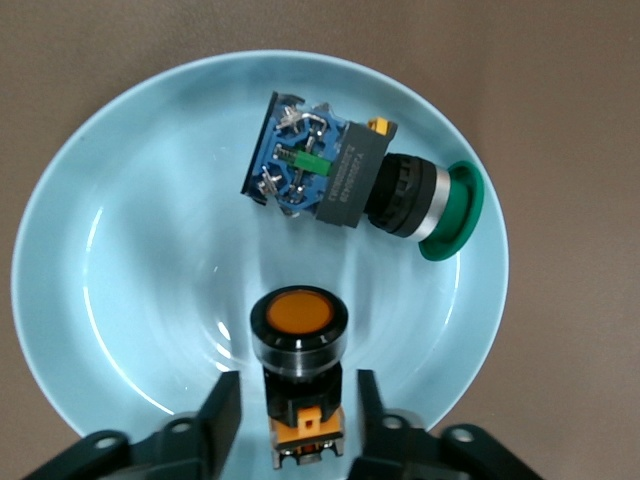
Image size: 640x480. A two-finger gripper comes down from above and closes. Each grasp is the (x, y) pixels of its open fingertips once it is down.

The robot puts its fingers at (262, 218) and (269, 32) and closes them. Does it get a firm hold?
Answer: Yes

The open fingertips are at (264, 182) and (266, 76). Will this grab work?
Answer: No

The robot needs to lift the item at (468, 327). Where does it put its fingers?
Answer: [[236, 201], [455, 108]]

